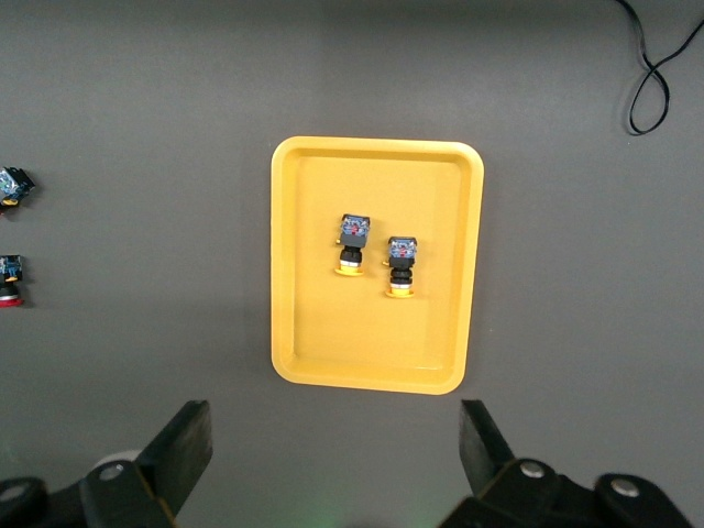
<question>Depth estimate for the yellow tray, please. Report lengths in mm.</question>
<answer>606 mm</answer>
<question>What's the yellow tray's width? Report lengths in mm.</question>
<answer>262 mm</answer>
